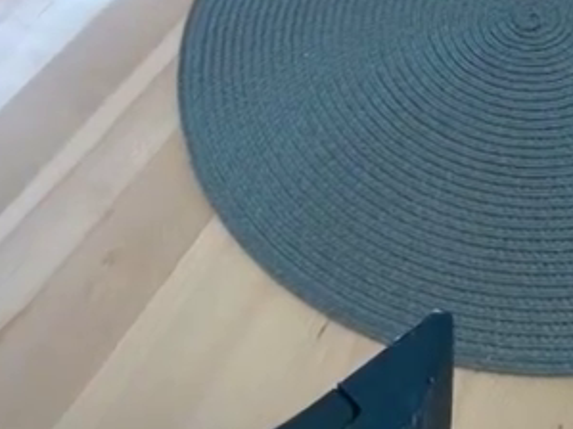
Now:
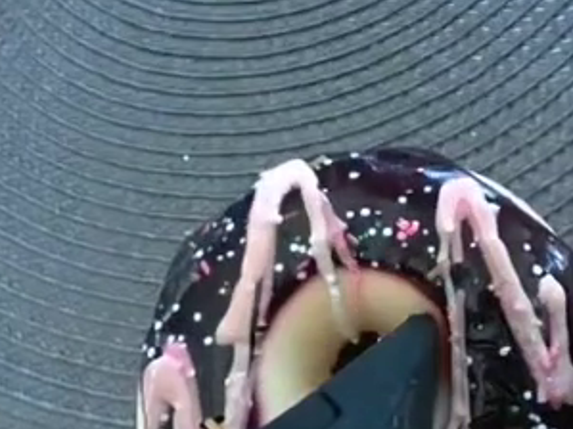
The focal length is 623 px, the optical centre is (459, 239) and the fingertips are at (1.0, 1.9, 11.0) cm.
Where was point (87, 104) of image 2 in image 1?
[378, 134]
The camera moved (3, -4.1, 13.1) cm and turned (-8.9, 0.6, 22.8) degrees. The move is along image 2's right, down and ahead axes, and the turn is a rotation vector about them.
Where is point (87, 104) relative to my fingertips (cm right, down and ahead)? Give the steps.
Same point in image 1: (378, 134)
Lens distortion: small
Without the rotation = (378, 134) rotated by (8.9, -0.6, -22.8) degrees = (313, 76)
Parallax in x = 313 - 87 = 226 px
Pixels from centre = 313 - 459 = -146 px
Depth = (focal length × move right - pixels from centre × move ahead) / parallax = (623 × 3 - (-146) × 13.1) / 226 = (1869 - (-1912.6)) / 226 = 3781.6 / 226 = 16.7 cm
Right of the camera ≈ -10.1 cm
Down from the camera ≈ -3.7 cm
From the fingertips = (right, down, depth) - fingertips = (-10.1, -3.7, 16.7) - (1.0, 1.9, 11.0) = (-11.1, -5.6, 5.7) cm
Is that point where the fingertips would close? no
